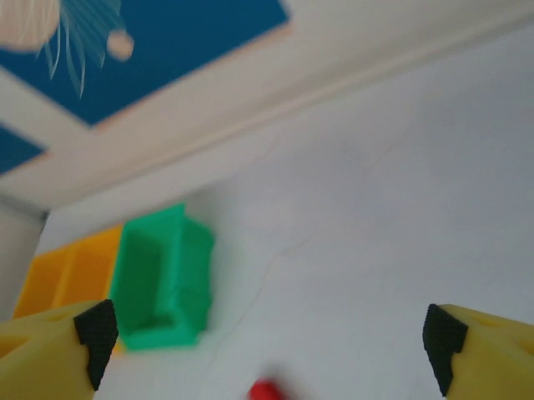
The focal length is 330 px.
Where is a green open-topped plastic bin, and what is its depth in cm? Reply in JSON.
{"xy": [160, 287], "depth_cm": 50.5}
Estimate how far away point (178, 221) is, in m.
0.44
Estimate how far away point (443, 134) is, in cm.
38.7
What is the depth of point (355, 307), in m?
0.35
